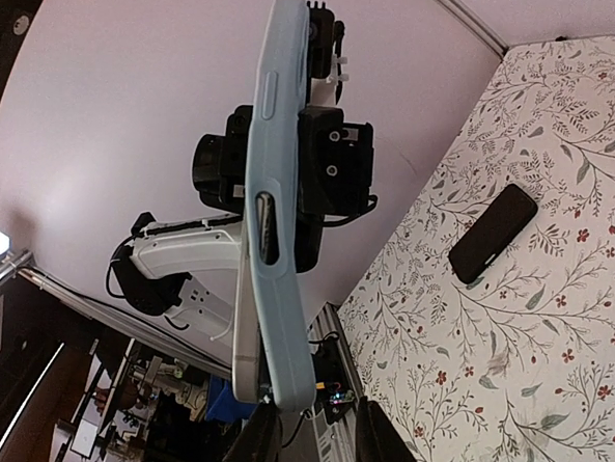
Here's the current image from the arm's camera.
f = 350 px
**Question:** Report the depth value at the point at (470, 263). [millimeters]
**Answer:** The point at (470, 263) is at a depth of 454 millimeters.

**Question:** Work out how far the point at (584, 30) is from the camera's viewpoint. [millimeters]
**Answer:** From the viewpoint of this photo, the point at (584, 30) is 404 millimeters away.

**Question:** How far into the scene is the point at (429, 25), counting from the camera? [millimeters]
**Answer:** The camera sees the point at (429, 25) at a depth of 643 millimeters.

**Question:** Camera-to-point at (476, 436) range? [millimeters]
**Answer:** From where the picture was taken, the point at (476, 436) is about 314 millimeters away.

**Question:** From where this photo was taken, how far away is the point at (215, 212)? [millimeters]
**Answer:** The point at (215, 212) appears at a camera distance of 724 millimeters.

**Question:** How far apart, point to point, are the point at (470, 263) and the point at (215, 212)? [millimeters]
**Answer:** The real-world distance between the point at (470, 263) and the point at (215, 212) is approximately 505 millimeters.

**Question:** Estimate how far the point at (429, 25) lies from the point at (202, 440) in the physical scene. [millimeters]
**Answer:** A string stretched from the point at (202, 440) to the point at (429, 25) would measure 4039 millimeters.

